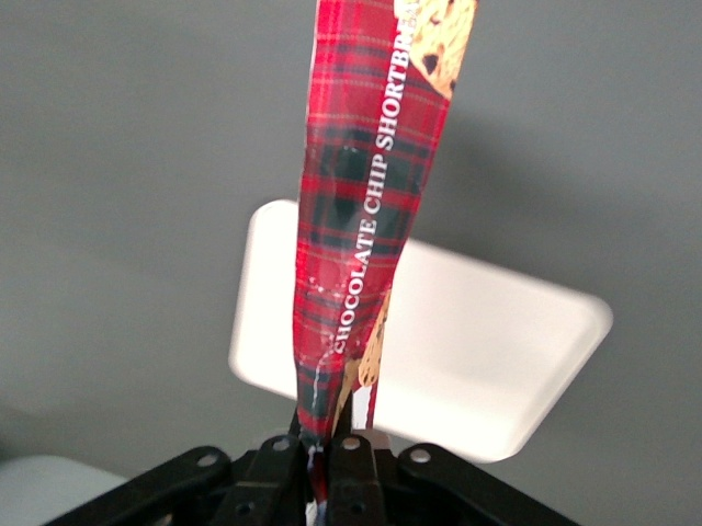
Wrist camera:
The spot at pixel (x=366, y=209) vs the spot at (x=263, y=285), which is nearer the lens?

the spot at pixel (x=366, y=209)

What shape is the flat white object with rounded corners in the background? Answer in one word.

Rectangle

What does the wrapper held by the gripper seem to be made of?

It seems to be made of thin, shiny plastic film.

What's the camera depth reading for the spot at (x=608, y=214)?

approx. 15.4 in

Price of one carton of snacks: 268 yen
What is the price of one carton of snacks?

268 yen

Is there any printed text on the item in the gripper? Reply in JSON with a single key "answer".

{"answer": "yes"}

